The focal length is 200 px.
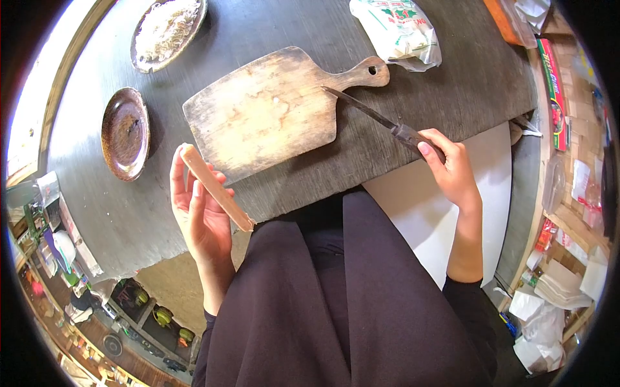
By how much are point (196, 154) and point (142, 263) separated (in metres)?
0.557

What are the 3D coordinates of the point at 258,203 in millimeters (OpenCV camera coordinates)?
(-94, 20, 336)

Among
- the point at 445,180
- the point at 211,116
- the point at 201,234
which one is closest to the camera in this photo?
the point at 201,234

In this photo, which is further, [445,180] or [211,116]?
[211,116]

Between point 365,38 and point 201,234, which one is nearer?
point 201,234

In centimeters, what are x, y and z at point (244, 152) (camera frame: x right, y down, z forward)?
(-10.6, -6.0, 28.9)

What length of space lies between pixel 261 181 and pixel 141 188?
0.289m

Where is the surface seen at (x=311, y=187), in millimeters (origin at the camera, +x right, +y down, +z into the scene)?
(-3, -7, 326)

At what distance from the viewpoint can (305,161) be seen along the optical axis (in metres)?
0.310

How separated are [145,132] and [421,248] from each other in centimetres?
71.0

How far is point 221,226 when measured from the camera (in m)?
0.227

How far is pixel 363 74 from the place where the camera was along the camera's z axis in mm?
246

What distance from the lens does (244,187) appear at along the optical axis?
326 mm

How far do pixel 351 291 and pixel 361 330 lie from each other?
4.5 centimetres

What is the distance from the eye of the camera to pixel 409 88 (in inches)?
10.41

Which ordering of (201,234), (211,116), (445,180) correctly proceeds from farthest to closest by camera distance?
(211,116) → (445,180) → (201,234)

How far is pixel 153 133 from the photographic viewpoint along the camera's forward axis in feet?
0.906

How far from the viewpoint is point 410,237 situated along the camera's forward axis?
491 millimetres

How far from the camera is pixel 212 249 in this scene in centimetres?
19.9

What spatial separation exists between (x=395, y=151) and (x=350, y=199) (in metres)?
0.110

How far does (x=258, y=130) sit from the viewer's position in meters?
0.277

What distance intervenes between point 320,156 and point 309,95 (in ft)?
0.312
